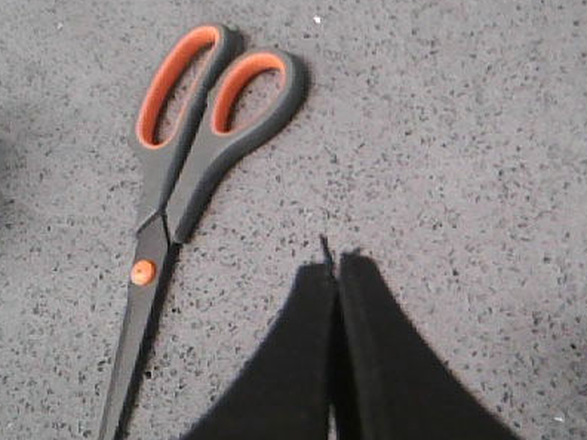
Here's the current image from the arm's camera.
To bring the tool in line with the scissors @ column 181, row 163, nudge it left.
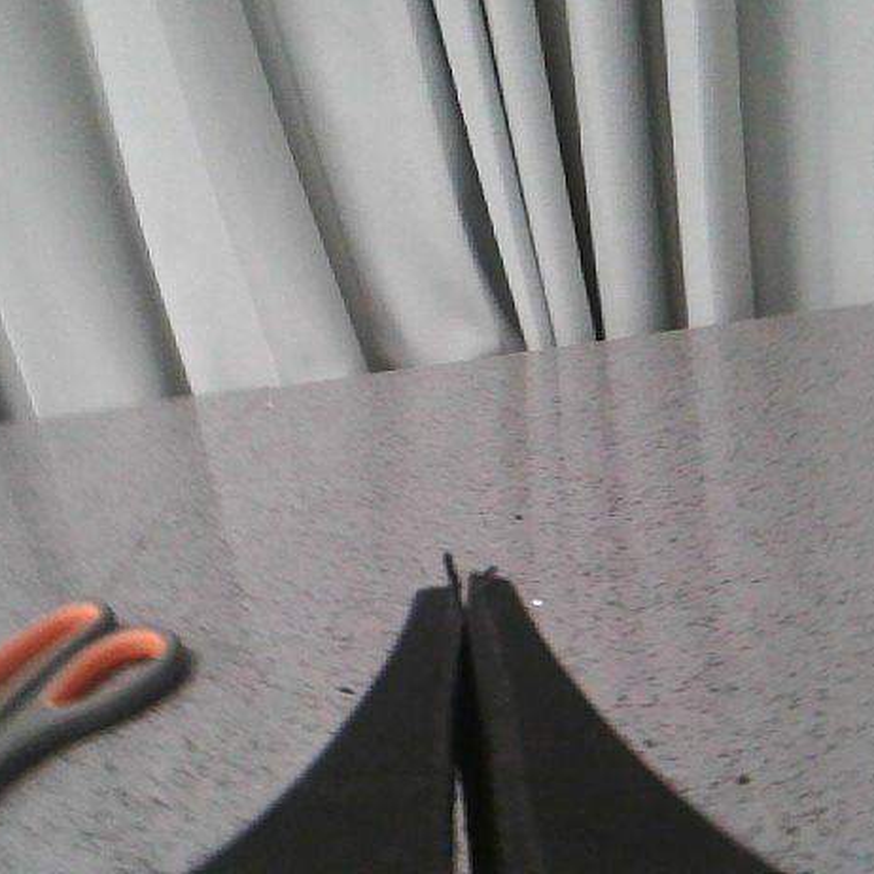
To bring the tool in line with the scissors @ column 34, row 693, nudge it left.
